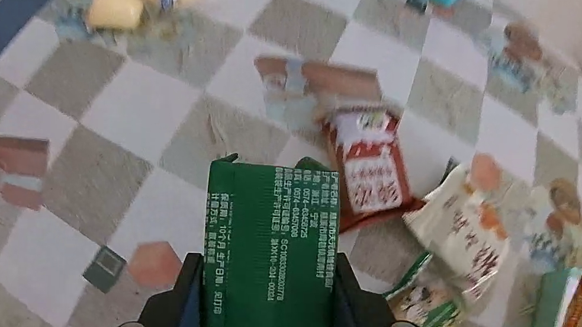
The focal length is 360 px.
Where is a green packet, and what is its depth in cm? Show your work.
Pixel: (270, 278)
Opposite edges: (204, 269), (332, 277)
Size in the image = √((332 - 204)² + (277 - 269)²) = 128 px
True size ≈ 3.8 cm
Depth = focal length · true size / size in the image = 360 · 3.8 / 128 = 10.7 cm
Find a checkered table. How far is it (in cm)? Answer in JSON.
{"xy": [39, 118], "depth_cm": 22.6}
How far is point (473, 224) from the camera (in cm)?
20.7
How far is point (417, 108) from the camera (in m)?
0.255
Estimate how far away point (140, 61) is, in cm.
24.8
